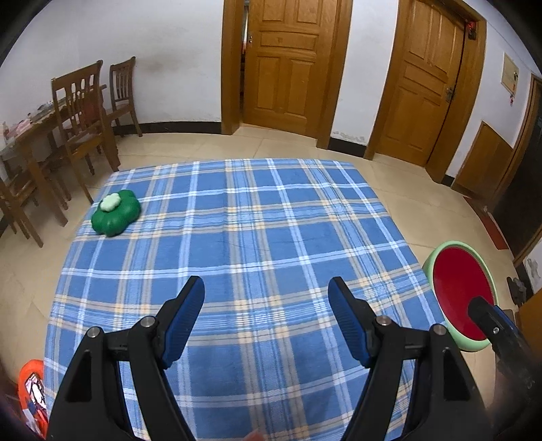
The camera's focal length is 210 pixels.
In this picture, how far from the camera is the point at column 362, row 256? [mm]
The depth is 265 millimetres.
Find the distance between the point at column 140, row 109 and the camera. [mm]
The point at column 140, row 109 sits about 1615 millimetres away.
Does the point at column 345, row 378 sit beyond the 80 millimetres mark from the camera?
Yes.
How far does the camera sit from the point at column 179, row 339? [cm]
About 7.2 centimetres.
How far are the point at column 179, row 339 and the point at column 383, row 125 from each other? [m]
Approximately 1.943 metres.
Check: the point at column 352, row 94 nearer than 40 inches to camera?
No.
